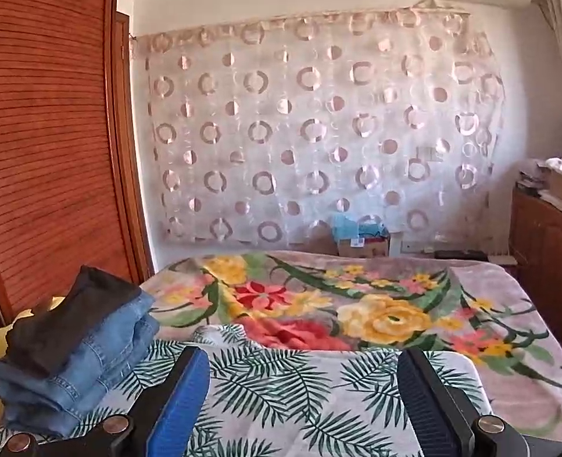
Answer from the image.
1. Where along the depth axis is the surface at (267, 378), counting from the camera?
Approximately 46.7 cm.
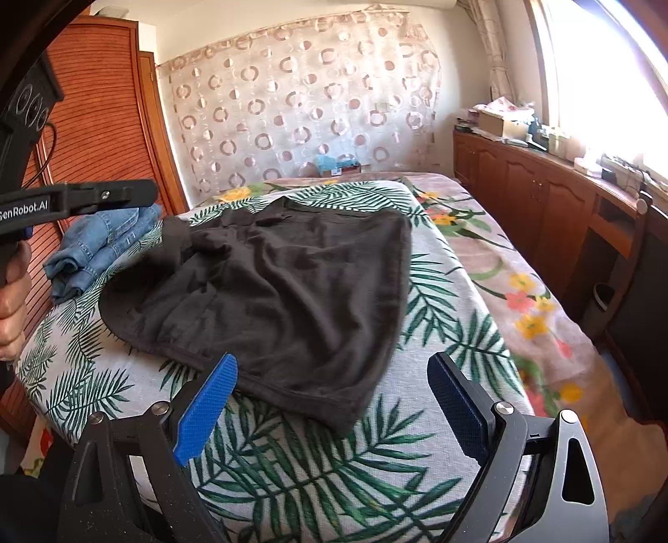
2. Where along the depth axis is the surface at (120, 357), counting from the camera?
Approximately 15.8 cm.
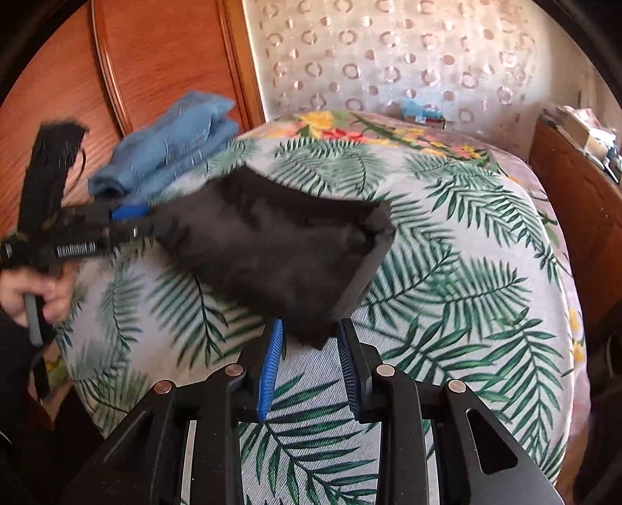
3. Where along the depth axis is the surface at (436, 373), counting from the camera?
Approximately 12.2 cm.
